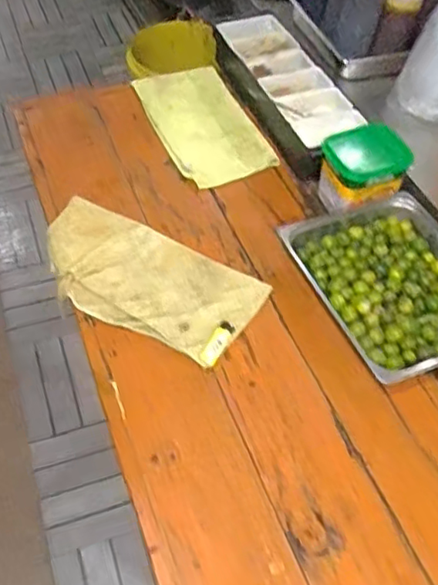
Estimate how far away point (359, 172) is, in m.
1.014
